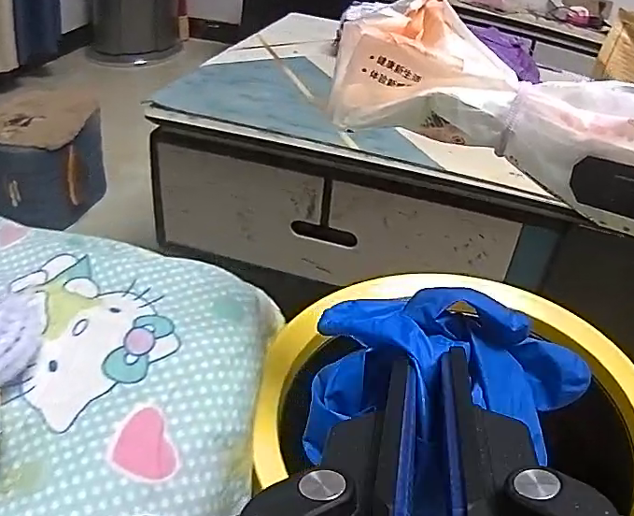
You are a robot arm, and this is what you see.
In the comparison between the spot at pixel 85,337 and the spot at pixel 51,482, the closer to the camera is the spot at pixel 51,482.
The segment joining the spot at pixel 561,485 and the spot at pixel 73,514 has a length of 7.8 inches.
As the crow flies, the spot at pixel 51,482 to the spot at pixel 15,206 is 47.7 inches.
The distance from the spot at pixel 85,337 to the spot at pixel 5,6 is 76.7 inches.
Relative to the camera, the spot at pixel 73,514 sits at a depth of 7.9 inches.
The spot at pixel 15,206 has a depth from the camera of 48.6 inches.
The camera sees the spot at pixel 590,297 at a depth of 31.6 inches.
